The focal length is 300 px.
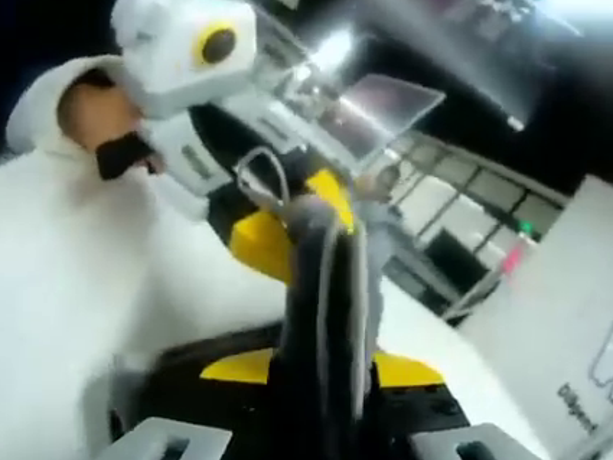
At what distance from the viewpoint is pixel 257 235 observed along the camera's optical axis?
0.469 feet

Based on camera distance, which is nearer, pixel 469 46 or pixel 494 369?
pixel 469 46

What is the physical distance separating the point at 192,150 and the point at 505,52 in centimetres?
66.0

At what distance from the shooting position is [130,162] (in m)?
0.158

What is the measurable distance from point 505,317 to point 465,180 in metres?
2.641

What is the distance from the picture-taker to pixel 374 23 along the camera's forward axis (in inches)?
24.83

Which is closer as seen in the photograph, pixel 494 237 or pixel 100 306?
pixel 100 306

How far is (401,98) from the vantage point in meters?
0.597

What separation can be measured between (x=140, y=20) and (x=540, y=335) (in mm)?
2884

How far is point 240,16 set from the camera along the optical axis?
0.427 feet

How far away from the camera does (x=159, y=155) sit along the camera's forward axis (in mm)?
153

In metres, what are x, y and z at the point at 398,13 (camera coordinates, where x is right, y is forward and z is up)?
(0.227, 0.595, 0.535)

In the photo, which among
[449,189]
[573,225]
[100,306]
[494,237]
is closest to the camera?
[100,306]

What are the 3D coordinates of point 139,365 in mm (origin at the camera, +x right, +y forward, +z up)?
(-78, 118, -64)

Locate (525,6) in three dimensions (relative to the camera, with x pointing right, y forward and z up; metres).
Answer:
(0.509, 0.424, 0.513)

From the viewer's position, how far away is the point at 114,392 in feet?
0.324

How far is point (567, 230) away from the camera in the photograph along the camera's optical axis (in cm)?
202.5

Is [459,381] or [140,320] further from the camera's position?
[459,381]

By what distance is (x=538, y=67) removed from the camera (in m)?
0.427

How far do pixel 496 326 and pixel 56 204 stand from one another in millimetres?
2897

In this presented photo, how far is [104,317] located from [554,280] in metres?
2.927

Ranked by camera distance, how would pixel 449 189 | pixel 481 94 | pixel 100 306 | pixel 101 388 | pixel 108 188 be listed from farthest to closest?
pixel 449 189 → pixel 481 94 → pixel 108 188 → pixel 100 306 → pixel 101 388

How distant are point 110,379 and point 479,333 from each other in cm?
287.3
